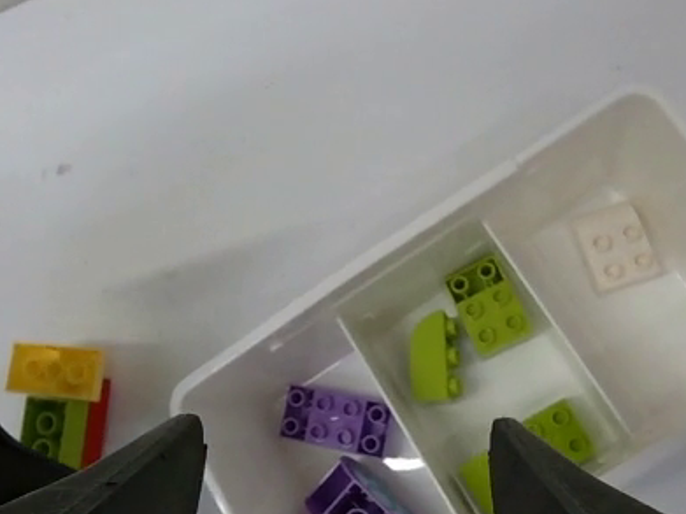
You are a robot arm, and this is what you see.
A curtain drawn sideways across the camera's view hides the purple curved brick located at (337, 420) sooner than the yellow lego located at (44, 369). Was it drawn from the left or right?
Right.

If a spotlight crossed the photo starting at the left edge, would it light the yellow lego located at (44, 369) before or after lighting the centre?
Before.

